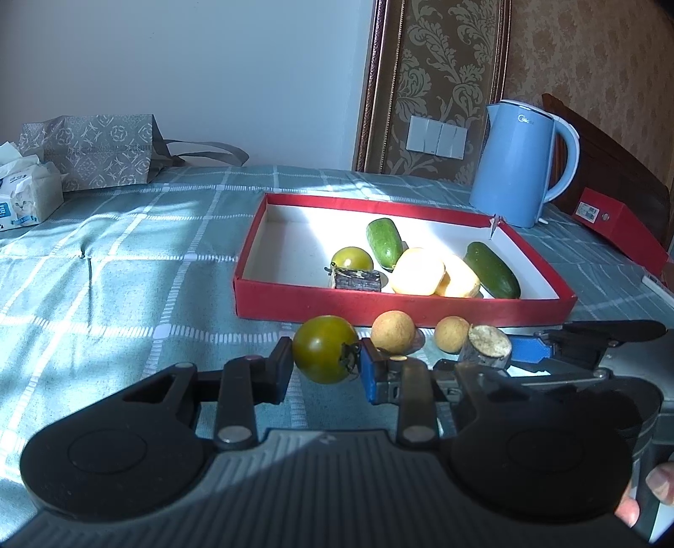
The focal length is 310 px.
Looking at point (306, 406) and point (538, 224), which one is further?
point (538, 224)

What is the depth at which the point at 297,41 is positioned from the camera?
590mm

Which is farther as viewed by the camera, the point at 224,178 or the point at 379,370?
the point at 224,178

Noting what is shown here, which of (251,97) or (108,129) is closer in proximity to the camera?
(108,129)

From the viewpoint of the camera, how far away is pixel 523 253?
1.083ft

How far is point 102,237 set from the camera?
286 mm

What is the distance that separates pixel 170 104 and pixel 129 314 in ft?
2.072

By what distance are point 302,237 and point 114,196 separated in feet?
1.035

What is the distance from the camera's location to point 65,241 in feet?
0.884

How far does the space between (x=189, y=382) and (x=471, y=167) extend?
885 millimetres

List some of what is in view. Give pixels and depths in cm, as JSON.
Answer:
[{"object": "checked counter", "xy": [105, 270], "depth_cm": 23.8}, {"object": "green tomato", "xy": [324, 348], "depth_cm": 13.4}]

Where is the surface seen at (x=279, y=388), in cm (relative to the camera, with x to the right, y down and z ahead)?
(-1.6, 4.0, 9.8)

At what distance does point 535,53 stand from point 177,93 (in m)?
1.069

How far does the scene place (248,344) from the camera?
0.198 meters

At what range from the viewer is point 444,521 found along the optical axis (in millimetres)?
36

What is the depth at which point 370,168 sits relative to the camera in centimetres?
72.5

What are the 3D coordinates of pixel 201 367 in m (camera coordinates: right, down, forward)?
(-0.076, 0.060, 0.174)

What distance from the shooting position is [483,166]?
532 millimetres
